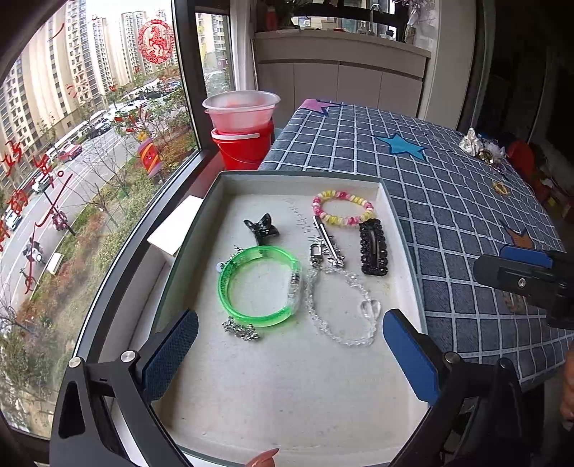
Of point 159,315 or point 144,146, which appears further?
point 144,146

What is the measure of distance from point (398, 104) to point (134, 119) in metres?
1.535

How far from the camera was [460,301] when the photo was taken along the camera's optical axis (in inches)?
7.16

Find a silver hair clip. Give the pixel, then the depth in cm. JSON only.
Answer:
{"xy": [328, 242], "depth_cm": 22.1}

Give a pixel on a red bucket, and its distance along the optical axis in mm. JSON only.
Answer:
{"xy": [242, 151], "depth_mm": 1025}

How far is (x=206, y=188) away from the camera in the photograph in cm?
118.0

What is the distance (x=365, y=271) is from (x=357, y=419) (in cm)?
13.4

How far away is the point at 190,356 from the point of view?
0.157 m

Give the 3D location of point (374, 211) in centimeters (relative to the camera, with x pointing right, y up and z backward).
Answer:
(10.7, 4.3, -26.3)

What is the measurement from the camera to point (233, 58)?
104.0 centimetres

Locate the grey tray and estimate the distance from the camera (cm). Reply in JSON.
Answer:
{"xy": [302, 176], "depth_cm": 26.5}

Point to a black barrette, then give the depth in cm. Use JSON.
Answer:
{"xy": [375, 247], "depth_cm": 21.6}

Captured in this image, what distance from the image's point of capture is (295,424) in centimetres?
12.4

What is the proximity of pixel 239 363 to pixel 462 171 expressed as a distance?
52.3 centimetres

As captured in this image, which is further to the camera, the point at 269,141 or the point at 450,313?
the point at 269,141

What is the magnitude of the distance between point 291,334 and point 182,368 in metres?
0.099

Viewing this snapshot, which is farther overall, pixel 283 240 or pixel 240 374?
pixel 283 240

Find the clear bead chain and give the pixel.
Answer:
(343, 308)

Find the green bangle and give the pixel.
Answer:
(258, 285)

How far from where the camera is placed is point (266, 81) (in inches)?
47.41

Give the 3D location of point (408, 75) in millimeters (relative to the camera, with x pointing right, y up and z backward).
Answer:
(772, 1107, -962)

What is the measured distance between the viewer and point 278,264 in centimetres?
21.4

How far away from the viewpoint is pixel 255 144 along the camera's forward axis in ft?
3.365
